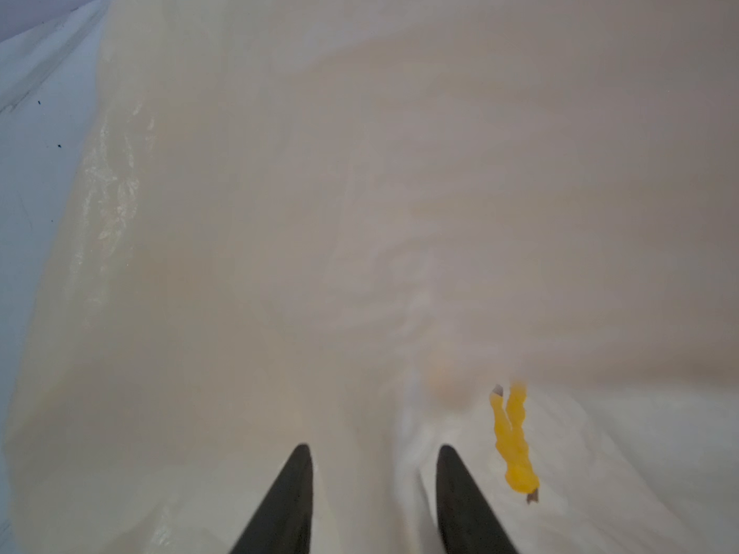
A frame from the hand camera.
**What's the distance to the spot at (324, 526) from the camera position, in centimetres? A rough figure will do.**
24cm

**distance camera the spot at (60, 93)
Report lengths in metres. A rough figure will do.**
0.35m

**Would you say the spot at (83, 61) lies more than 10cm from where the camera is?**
yes

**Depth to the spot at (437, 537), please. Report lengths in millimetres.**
225mm

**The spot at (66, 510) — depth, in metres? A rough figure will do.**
0.28m

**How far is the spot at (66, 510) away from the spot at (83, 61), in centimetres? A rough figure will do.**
37cm

